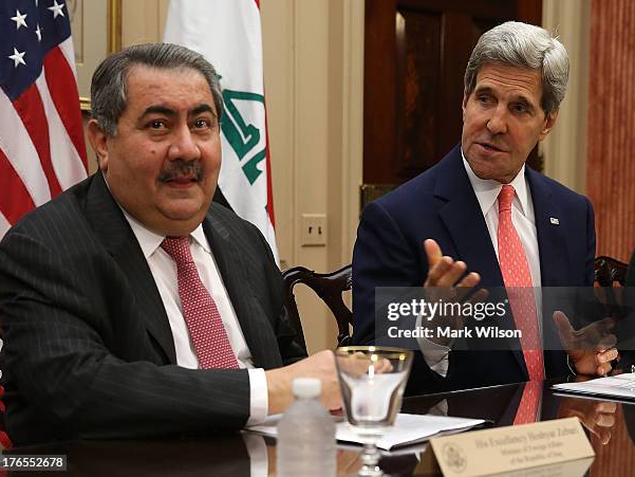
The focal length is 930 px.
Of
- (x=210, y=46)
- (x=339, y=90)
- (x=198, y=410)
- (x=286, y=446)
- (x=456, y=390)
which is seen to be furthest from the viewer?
(x=339, y=90)

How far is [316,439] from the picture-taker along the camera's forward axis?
1.12 m

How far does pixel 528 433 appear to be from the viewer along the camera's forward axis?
4.31ft

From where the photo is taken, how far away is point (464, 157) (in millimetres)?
2569

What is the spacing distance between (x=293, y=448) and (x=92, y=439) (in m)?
0.50

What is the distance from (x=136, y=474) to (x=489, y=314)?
52.0 inches

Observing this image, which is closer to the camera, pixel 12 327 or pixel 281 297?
pixel 12 327

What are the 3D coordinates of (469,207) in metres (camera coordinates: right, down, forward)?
(0.41, -0.08, 2.48)

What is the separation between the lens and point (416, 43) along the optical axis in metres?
4.71

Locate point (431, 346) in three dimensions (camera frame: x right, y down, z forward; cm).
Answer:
(27, 26, 220)

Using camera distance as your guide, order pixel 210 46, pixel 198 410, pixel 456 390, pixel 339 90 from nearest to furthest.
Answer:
1. pixel 198 410
2. pixel 456 390
3. pixel 210 46
4. pixel 339 90

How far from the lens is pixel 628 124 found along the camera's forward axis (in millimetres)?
4899

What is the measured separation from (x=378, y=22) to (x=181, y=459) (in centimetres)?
348

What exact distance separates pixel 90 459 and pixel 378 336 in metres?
1.03

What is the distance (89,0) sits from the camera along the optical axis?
11.3 ft

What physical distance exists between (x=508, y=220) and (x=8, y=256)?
1357mm

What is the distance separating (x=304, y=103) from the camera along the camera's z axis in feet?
13.8

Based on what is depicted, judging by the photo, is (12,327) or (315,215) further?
(315,215)

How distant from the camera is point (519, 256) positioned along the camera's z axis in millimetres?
2461

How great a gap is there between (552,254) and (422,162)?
89.0 inches

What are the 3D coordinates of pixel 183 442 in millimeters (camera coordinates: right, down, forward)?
(-212, 322, 1469)

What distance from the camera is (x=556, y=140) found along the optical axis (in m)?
4.94
